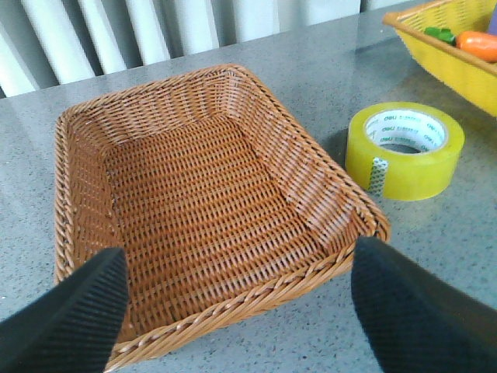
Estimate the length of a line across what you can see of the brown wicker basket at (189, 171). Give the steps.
Real span: about 24.0 cm
Opposite edges: (56, 256), (318, 145)
Span in pixels = sqrt((318 - 56)^2 + (256 - 145)^2) = 285 px
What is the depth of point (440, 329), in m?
0.069
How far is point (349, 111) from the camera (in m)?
0.514
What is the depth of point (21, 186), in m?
0.463
